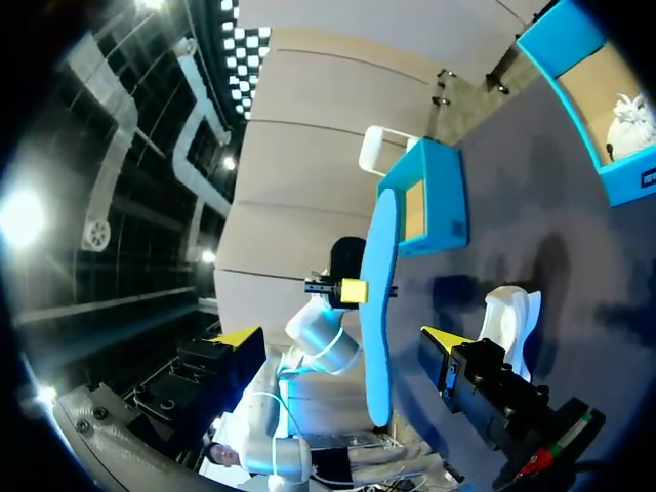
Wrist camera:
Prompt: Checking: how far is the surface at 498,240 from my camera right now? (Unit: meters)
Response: It's roughly 0.406 meters from the lens.

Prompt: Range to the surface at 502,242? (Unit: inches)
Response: About 15.4 inches.

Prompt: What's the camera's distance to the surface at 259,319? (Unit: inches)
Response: Depth: 70.9 inches.

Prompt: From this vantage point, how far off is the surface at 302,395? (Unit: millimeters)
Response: The surface at 302,395 sits about 1836 millimeters away.

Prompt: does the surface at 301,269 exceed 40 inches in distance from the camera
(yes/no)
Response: Yes

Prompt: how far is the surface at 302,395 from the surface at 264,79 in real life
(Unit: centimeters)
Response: It comes to 316.3 centimeters.

